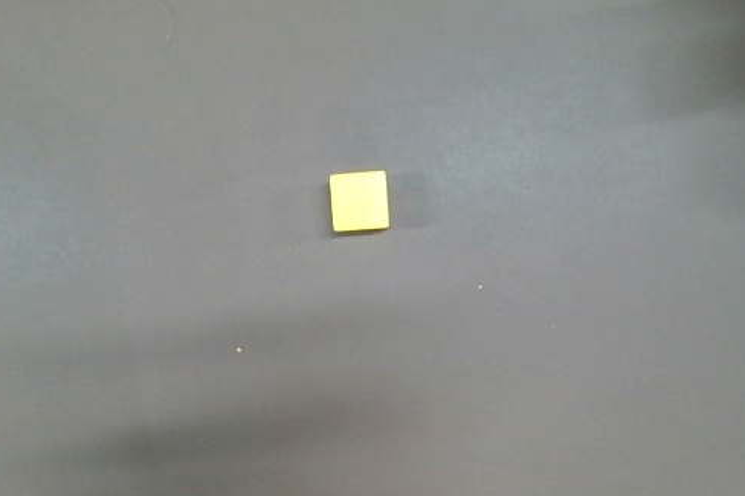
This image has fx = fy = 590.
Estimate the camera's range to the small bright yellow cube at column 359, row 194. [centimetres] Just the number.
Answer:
51.7
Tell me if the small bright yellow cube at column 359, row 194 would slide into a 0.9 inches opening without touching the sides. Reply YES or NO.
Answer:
NO
